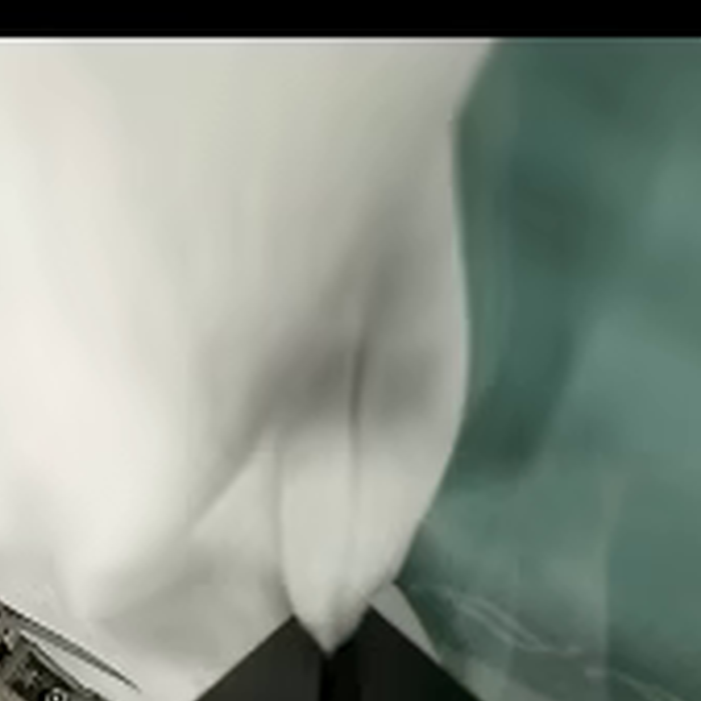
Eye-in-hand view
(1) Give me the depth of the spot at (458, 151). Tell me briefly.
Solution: Around 11.4 centimeters.
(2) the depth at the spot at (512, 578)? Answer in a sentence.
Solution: It's roughly 17.8 centimeters from the lens.
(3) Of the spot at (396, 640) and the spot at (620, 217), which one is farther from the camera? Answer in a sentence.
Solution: My answer is the spot at (396, 640).
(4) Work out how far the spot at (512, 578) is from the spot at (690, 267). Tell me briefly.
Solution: Roughly 8.6 centimeters in a straight line.
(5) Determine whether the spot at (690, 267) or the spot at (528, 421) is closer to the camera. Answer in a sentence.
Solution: It looks like the spot at (690, 267) is nearer.
